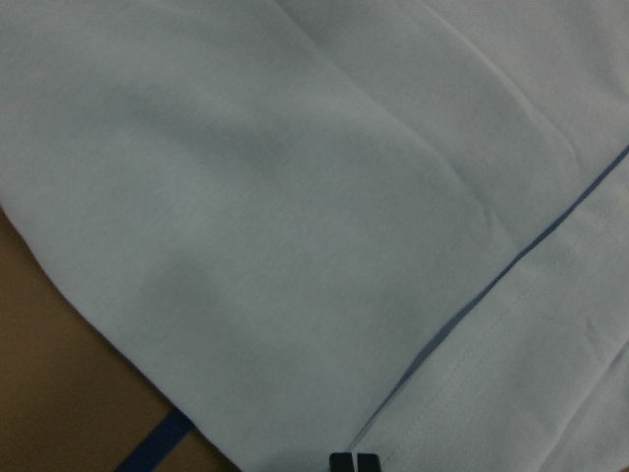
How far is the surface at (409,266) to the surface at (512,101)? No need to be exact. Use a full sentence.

As the crow flies, the surface at (409,266) to the surface at (512,101) is 4in.

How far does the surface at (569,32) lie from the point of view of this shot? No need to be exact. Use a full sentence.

Looking through the camera, the surface at (569,32) is about 9in away.

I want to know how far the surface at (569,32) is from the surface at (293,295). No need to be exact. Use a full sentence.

Taking depth into account, the surface at (569,32) and the surface at (293,295) are 7in apart.

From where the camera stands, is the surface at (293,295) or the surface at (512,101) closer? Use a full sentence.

Of the surface at (512,101) and the surface at (293,295), the one nearer the lens is the surface at (293,295).

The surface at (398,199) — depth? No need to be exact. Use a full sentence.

The image puts the surface at (398,199) at a depth of 8in.

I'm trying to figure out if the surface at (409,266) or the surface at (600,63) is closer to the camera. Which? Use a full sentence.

Between the surface at (409,266) and the surface at (600,63), the one that comes first in depth is the surface at (409,266).

